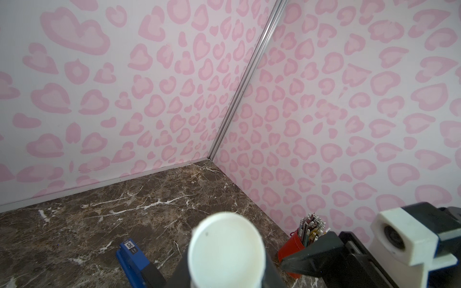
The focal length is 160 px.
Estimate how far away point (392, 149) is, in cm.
52.7
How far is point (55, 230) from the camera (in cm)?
35.4
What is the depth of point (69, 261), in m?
0.326
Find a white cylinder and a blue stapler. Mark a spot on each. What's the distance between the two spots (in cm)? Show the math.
White cylinder: pixel (216, 265), depth ~ 5.6 cm
Blue stapler: pixel (144, 276), depth ~ 6.1 cm
Difference across the image ~ 2.8 cm
Depth difference = 6.1 - 5.6 = 0.5 cm
Straight-line distance = sqrt(difference across the image**2 + depth difference**2) = sqrt(2.8**2 + 0.5**2) = 2.8 cm
